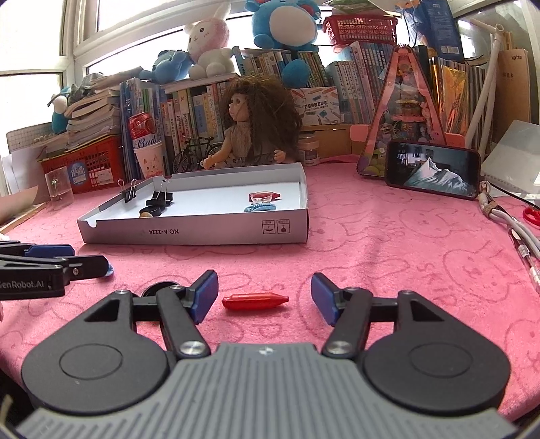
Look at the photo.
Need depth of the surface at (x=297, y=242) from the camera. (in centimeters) 24.8 centimeters.
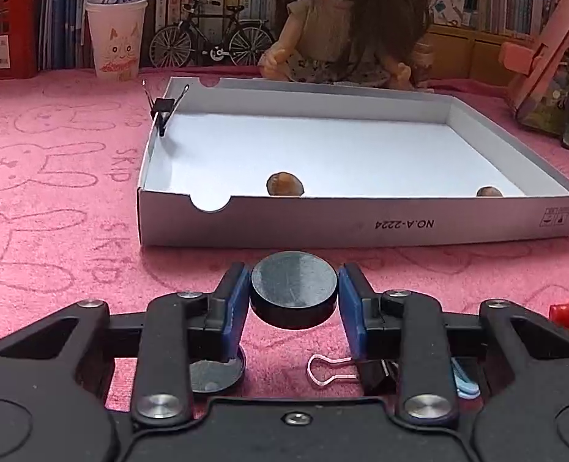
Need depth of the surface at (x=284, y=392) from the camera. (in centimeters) 17.7 centimeters.
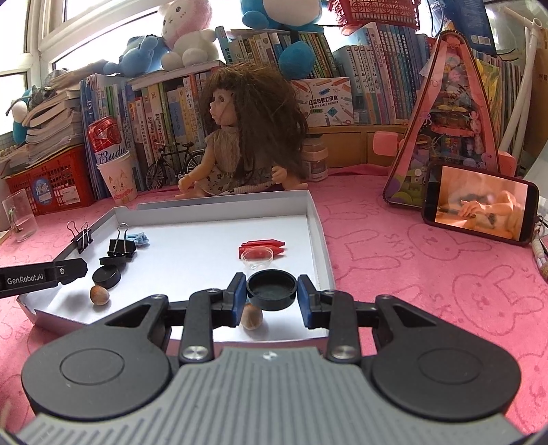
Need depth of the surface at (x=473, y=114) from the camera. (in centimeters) 23.0 centimeters.
